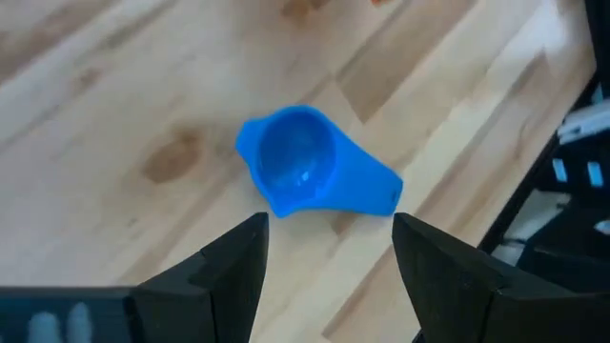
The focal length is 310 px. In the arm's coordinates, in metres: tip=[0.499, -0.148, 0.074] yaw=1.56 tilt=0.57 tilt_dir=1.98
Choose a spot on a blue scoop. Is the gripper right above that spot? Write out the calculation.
Blue scoop: at (310, 176)
Where the gripper would land: (269, 198)
Error right in the image: about 0.028 m
Error up in the image: about 0.008 m
Image right, in the arm's axes = (cos(yaw), sin(yaw)) = (cos(1.56), sin(1.56)) = (0.011, 1.000)
Image up, in the arm's axes = (-sin(yaw), cos(yaw)) = (-1.000, 0.011)
Move = error right * image right + error up * image up = 0.028 * (0.011, 1.000) + 0.008 * (-1.000, 0.011) = (-0.008, 0.028) m
Target = tip + move = (0.499, -0.148) + (-0.008, 0.028) = (0.491, -0.120) m
Length of the move = sqrt((-0.008)^2 + 0.028^2) = 0.029 m
Lined up (within 0.02 m)? 0.029 >= 0.02, so no
